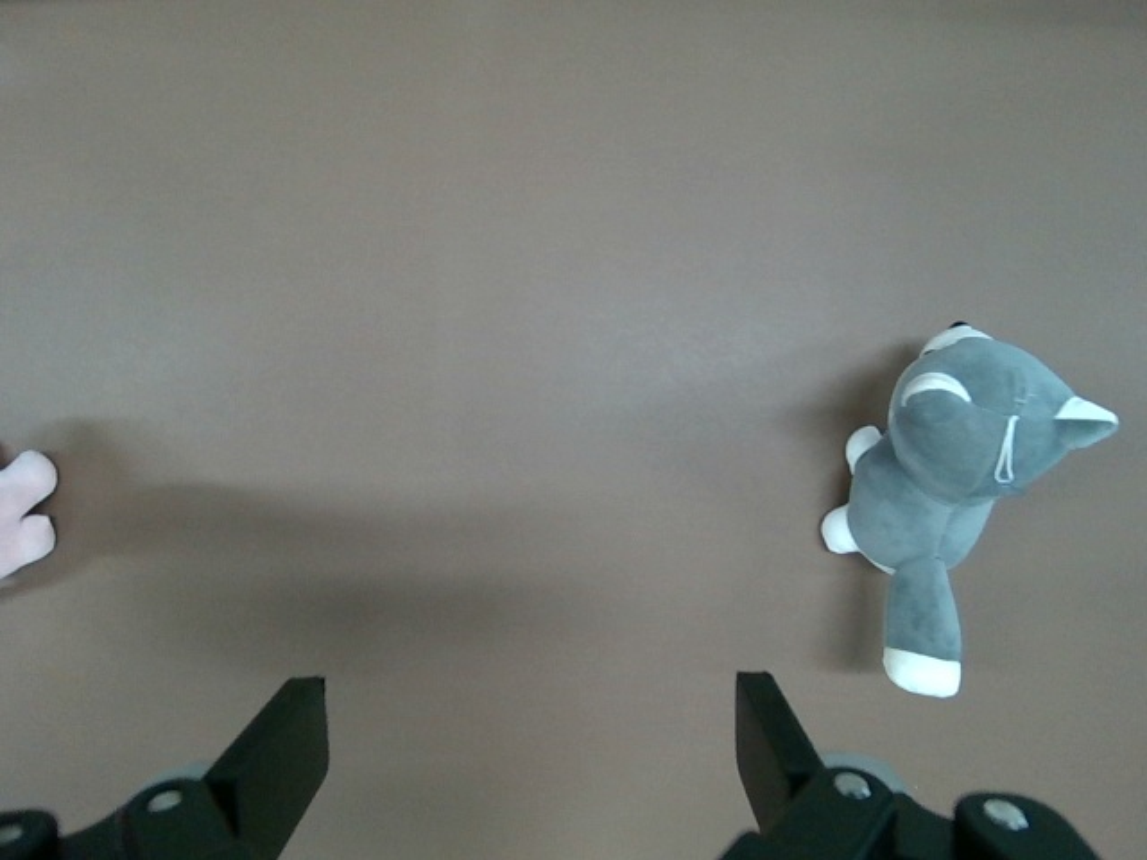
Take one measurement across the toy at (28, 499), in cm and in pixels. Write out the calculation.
True span ≈ 9.4 cm
Edges: (28, 452), (28, 563)
Span in the image = 563 − 452 = 111 px
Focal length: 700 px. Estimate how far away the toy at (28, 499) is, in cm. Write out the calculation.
Depth = focal length × true span ÷ span in the image = 700 × 9.4 ÷ 111 = 59.3 cm
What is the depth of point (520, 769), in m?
0.615
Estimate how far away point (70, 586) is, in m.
0.607
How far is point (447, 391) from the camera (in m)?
0.603
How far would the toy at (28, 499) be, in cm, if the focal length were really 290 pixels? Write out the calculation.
Depth = focal length × true span ÷ span in the image = 290 × 9.4 ÷ 111 = 24.6 cm
